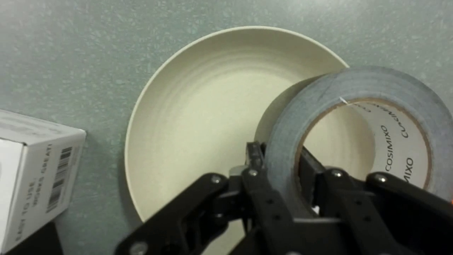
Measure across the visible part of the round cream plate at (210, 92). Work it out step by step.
Actual size ≈ 21.0 cm
Edges: (128, 183), (291, 31)
Size in pixels = √((291 - 128)² + (183 - 31)²) = 223 px
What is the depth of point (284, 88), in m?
0.279
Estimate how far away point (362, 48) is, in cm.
28.7
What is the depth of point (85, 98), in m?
0.270
